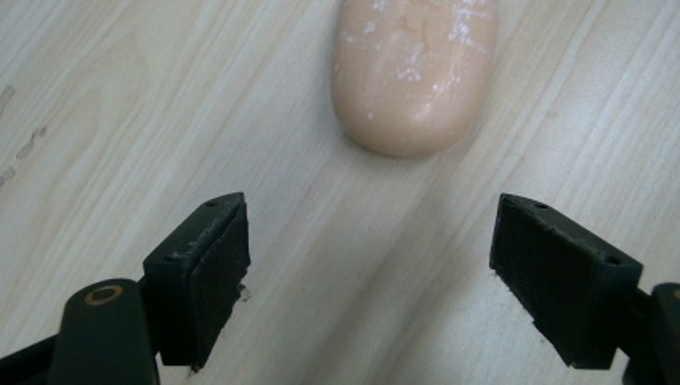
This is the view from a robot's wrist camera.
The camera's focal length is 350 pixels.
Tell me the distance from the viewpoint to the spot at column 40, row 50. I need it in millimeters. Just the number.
161
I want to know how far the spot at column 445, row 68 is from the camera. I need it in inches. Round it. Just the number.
5
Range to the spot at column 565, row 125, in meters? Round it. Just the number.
0.14
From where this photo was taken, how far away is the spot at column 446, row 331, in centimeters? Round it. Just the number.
13
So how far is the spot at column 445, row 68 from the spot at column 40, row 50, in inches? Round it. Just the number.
7
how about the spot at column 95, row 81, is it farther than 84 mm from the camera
Yes
